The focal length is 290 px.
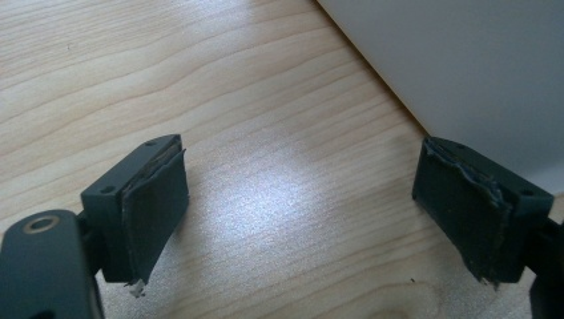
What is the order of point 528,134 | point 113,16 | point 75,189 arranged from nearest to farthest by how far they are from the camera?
point 528,134 < point 75,189 < point 113,16

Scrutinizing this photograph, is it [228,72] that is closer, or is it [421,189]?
[421,189]

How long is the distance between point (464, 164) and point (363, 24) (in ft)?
0.250

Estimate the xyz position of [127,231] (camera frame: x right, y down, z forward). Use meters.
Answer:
(-0.035, 0.016, 0.064)

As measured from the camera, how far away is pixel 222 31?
137mm

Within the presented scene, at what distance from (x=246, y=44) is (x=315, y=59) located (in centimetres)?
3.3

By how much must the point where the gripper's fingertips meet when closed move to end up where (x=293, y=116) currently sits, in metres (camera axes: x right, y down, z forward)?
(0.000, -0.013, 0.011)

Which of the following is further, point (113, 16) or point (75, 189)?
point (113, 16)

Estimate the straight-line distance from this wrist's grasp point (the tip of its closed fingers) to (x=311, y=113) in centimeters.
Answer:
2.0

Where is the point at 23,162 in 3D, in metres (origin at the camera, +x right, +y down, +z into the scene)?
(-0.097, 0.001, 0.108)

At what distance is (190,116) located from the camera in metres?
0.118

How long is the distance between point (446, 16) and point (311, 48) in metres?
0.059

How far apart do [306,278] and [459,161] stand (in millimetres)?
58

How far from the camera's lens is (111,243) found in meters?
0.065

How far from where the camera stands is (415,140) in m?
0.116

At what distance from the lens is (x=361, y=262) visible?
0.097 metres

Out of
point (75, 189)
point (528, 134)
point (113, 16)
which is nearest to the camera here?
point (528, 134)

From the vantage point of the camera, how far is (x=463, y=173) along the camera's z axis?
71 mm

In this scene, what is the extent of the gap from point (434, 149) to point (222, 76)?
8.9cm

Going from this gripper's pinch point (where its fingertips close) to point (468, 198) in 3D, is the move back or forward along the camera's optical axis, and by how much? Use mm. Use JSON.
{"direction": "back", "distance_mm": 38}

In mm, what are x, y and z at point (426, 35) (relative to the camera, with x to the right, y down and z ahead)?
(49, -42, 97)

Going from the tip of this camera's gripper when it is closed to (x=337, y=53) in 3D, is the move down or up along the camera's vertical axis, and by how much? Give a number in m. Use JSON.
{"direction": "up", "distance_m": 0.044}

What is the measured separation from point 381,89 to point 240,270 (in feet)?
0.305

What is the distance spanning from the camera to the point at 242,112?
11.9cm

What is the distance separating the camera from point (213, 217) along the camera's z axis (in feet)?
0.335

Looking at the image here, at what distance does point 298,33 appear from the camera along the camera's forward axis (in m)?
0.137
